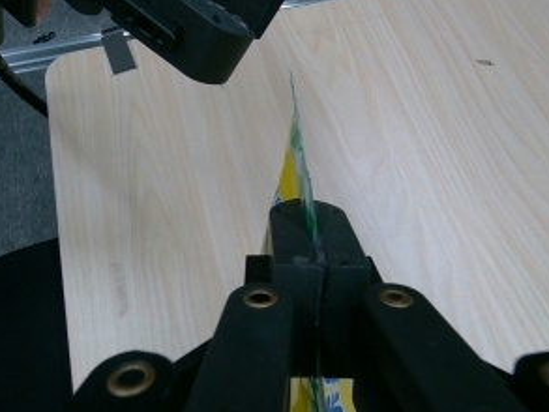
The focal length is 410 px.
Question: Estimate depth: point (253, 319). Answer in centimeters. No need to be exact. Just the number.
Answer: 7

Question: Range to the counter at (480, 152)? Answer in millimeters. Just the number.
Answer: 329

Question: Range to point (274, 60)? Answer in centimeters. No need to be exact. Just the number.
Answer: 36

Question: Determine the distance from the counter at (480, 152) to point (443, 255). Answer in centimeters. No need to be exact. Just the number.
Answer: 10

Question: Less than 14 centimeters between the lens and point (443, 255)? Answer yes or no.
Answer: no

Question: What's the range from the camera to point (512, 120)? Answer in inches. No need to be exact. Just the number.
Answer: 13

